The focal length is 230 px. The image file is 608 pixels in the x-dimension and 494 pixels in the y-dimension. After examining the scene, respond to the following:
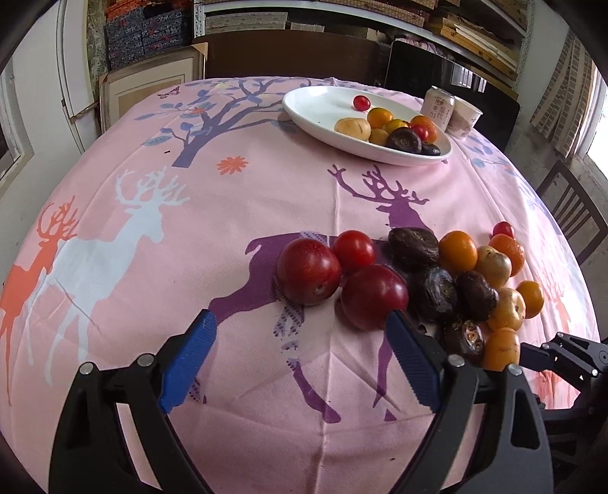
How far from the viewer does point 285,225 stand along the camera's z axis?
182 mm

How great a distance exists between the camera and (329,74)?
2.900ft

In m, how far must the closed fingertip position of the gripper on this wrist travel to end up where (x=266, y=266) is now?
0.045

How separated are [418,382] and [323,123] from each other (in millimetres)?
319

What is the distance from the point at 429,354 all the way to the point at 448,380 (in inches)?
0.54

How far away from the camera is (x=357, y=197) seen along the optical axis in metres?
0.209

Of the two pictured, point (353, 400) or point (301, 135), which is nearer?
point (353, 400)

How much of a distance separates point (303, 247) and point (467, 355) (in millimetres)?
126

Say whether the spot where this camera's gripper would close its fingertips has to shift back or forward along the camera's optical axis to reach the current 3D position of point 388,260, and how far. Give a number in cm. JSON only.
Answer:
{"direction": "forward", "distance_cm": 4.1}

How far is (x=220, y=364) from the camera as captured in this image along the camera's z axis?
0.118 m

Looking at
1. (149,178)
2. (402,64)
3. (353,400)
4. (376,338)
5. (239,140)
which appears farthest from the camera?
(402,64)

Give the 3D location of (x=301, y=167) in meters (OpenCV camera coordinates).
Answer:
(0.001, -0.085, 0.228)

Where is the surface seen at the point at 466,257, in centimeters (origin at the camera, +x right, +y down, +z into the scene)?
(13.0, 0.5, 14.9)

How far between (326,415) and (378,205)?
17.6 centimetres

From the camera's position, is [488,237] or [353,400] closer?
[353,400]

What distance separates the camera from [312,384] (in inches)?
4.60

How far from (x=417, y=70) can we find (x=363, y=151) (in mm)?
2691

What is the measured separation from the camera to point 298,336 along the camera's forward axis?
134 mm

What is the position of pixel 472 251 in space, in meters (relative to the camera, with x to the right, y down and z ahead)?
(0.136, 0.001, 0.150)

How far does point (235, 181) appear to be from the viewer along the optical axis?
8.16 inches

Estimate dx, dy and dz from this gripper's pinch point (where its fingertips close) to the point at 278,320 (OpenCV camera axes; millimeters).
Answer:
(-13, 8, 8)

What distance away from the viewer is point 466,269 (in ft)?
0.494

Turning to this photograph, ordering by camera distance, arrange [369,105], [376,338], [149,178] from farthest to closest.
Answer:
1. [369,105]
2. [149,178]
3. [376,338]

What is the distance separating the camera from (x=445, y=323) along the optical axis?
0.131m

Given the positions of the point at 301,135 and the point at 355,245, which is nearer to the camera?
the point at 355,245

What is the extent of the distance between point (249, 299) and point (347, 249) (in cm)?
7.0

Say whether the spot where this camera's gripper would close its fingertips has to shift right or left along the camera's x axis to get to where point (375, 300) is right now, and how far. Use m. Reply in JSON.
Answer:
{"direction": "right", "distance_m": 0.040}
